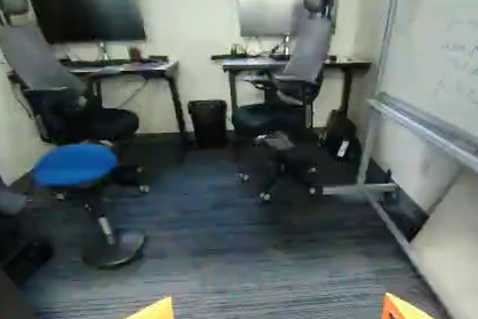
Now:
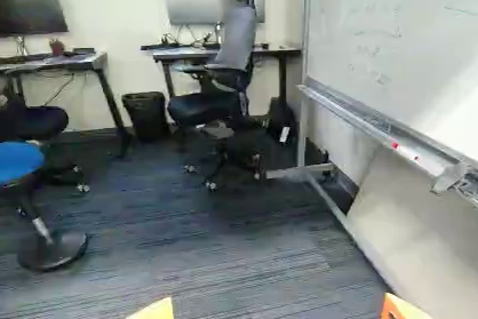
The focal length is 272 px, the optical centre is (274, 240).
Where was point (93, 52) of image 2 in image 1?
[166, 59]
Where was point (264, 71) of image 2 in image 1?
[330, 83]
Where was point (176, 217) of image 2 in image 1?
[228, 227]
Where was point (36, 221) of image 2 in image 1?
[101, 220]
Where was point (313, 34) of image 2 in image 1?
[395, 48]
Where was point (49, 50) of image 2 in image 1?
[127, 56]
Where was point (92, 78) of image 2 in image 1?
[163, 84]
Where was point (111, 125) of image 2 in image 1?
[175, 129]
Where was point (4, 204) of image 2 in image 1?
[73, 197]
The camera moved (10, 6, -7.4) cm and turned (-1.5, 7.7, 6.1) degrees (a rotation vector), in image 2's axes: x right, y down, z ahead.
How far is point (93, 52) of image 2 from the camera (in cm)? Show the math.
Same point in image 1: (166, 59)
Lens distortion: small
Corrected for the turn = (166, 59) rotated by (1.5, -7.7, -6.1) degrees = (97, 51)
Disparity in x = 97 - 93 = 4 px, too small to triangulate
Depth ≈ 233.7 cm
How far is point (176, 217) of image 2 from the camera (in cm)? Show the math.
Same point in image 1: (228, 227)
Lens distortion: small
Corrected for the turn = (228, 227) rotated by (1.5, -7.7, -6.1) degrees = (188, 226)
Disparity in x = 188 - 176 = 12 px
Pixels from centre = 188 - 274 = -86 px
Depth = (focal length · move right - pixels from centre · move ahead) / disparity = (272 · 10 - (-86) · (-7.4)) / 12 = (2720 - 636.4) / 12 = 2083.6 / 12 = 173.6 cm
